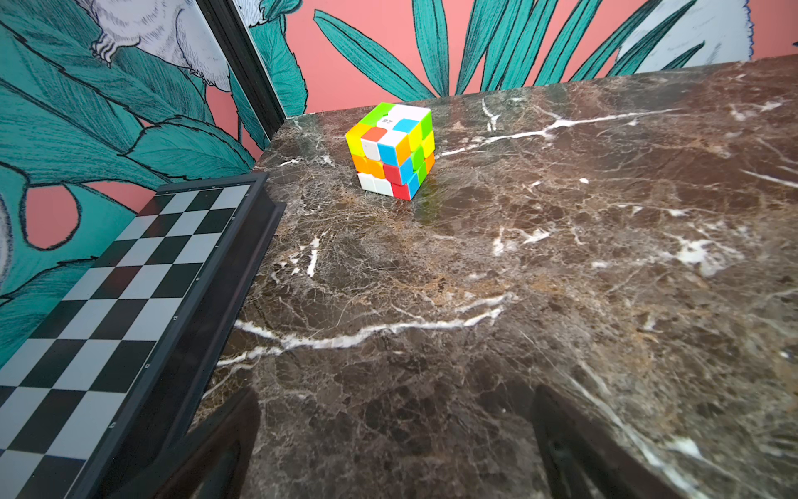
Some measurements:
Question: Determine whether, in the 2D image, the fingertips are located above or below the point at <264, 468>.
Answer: above

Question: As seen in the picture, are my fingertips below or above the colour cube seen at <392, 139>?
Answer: below

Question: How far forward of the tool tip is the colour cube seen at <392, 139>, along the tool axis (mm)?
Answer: 173 mm

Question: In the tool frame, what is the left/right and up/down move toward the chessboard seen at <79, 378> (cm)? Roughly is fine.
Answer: left: 18 cm, then down: 5 cm

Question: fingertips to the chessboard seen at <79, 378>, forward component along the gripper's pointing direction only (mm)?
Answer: 49 mm

